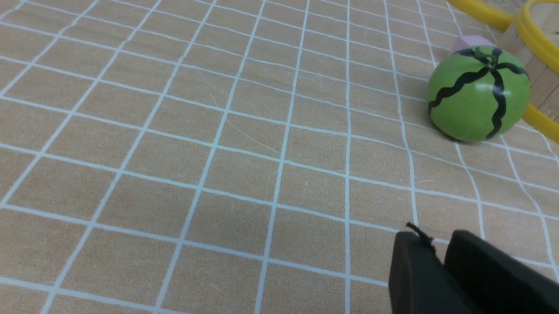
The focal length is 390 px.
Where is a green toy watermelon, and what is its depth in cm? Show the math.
Pixel: (478, 97)
Edge pixels: (465, 49), (490, 137)
Size in the image = √((490 − 465)² + (137 − 49)²) = 91 px
Physical size ≈ 7.1 cm
Distance = focal length × physical size / size in the image = 390 × 7.1 / 91 = 30.4 cm
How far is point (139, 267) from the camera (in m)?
0.200
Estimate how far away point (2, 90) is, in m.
0.260
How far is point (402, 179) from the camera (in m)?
0.288
